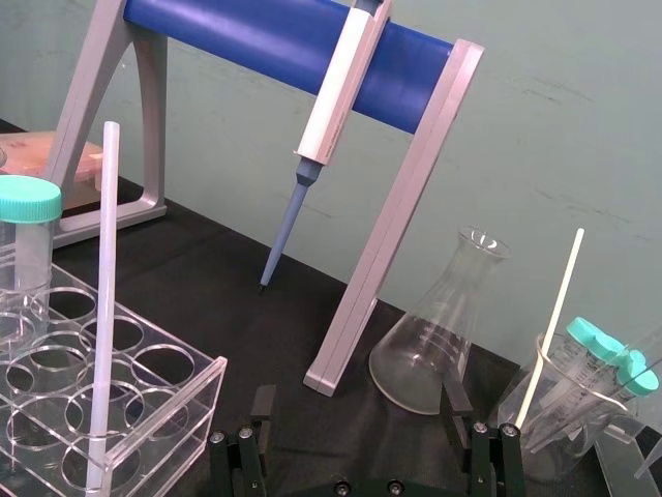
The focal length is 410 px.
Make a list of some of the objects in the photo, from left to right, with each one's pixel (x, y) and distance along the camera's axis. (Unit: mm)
- clear tube with teal cap: [30, 208]; 204 mm
- white plastic stick: [100, 398]; 182 mm
- white and blue pipette: [362, 30]; 265 mm
- glass erlenmeyer flask: [409, 364]; 324 mm
- glass beaker: [568, 411]; 283 mm
- clear tube with teal cap: [636, 380]; 280 mm

